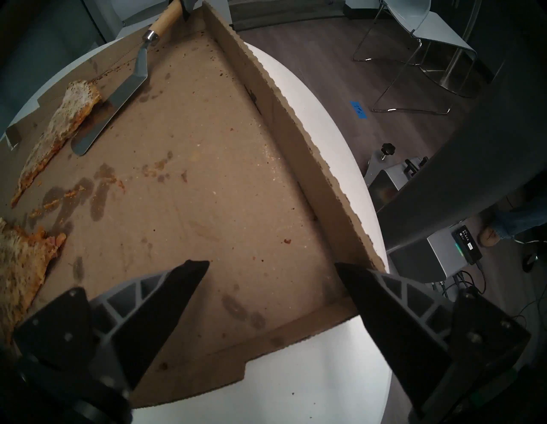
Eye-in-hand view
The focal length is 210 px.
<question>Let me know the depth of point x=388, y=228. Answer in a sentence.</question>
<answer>The depth is 394 mm.</answer>
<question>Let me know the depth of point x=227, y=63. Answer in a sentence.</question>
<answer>The depth is 239 mm.</answer>
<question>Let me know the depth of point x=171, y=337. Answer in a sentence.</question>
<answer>The depth is 136 mm.</answer>
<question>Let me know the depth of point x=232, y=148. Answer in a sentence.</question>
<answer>The depth is 189 mm.</answer>
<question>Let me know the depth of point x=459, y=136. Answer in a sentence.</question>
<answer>The depth is 191 mm.</answer>
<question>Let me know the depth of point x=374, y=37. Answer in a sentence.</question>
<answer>The depth is 1491 mm.</answer>
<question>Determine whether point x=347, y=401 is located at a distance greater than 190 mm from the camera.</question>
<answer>Nope.</answer>
